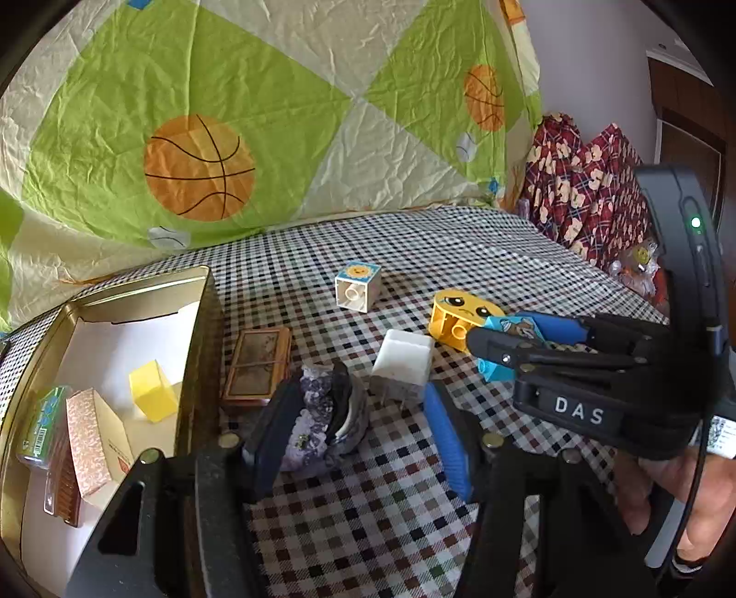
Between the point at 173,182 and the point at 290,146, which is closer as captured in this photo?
the point at 173,182

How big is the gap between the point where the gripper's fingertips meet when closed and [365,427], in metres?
0.035

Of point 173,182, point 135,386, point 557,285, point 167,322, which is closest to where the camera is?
point 135,386

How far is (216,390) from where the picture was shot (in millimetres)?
172

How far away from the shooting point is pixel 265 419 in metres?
0.085

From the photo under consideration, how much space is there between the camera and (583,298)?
29.0cm

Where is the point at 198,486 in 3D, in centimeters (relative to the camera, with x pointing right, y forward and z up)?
(-4.0, 5.2, -4.3)

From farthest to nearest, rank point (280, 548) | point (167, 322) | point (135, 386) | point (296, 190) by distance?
point (296, 190) → point (167, 322) → point (135, 386) → point (280, 548)

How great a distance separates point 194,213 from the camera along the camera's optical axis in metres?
0.320

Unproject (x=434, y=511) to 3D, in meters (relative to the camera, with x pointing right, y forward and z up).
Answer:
(0.040, 0.119, -0.104)

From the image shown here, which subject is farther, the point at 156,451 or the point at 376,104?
the point at 376,104

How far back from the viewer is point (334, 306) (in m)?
0.267

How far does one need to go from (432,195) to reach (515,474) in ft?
1.730

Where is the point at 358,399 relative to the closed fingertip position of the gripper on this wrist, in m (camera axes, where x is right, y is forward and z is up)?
(0.000, 0.008, -0.008)

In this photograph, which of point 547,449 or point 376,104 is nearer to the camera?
point 547,449

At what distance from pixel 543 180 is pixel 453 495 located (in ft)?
2.582

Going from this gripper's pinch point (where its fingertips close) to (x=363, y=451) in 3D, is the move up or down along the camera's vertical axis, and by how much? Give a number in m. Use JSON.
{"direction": "down", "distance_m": 0.045}

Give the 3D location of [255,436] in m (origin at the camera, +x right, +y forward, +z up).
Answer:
(-0.032, 0.077, -0.038)

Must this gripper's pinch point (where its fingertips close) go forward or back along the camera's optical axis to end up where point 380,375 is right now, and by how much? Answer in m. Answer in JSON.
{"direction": "forward", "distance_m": 0.042}

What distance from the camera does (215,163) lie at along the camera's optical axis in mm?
298

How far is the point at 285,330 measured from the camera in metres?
0.212

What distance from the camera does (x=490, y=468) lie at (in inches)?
2.53

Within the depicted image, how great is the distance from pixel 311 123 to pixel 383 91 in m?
0.134

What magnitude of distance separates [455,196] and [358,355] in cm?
45.6

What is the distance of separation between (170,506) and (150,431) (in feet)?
0.418

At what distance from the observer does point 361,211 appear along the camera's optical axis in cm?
46.2

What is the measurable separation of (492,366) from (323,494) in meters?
0.125
